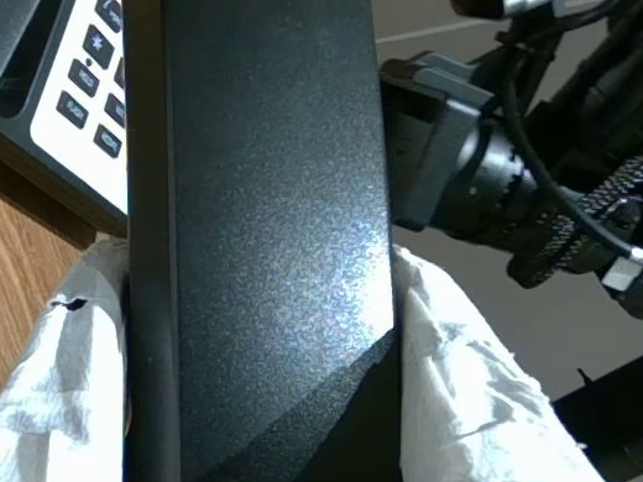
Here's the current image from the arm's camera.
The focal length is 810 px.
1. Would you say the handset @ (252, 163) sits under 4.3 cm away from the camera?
nope
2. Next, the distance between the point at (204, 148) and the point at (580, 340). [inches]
37 in
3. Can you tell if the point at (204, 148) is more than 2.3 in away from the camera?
yep
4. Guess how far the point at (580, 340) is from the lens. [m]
0.98 m
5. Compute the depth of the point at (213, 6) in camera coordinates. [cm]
10 cm
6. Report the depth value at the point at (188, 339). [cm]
9 cm
